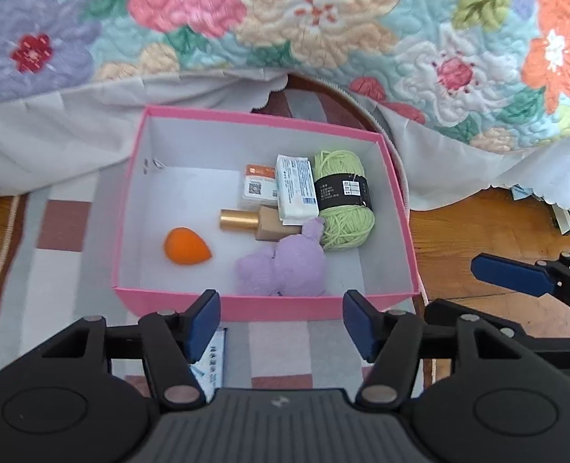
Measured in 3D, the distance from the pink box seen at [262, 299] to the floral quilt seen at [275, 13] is 10.5 inches.
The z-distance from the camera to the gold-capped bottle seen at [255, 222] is 15.5 inches.
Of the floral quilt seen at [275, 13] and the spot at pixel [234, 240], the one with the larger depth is the spot at pixel [234, 240].
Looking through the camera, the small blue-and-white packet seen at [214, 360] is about 12.7 inches away.
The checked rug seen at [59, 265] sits 12.9 inches from the camera.
